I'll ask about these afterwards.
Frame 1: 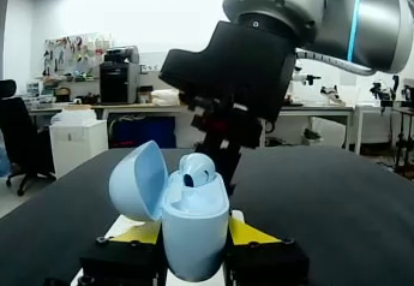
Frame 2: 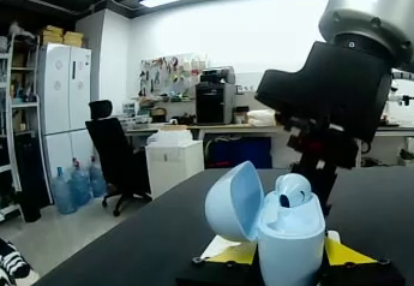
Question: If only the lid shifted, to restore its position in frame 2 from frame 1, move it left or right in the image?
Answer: Right.

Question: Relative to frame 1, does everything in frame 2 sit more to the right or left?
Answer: Right.

